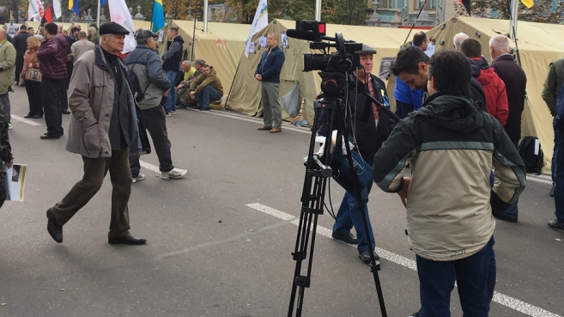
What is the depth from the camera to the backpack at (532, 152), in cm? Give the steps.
Edges: (526, 135), (538, 174)
Physical size parallel to the image plane ≈ 41.5 cm
Size in the image = sqrt((538 - 526)^2 + (174 - 135)^2) = 41 px
Focal length ≈ 710 px
Depth = focal length * physical size / size in the image = 710 * 41.5 / 41 = 718.7 cm
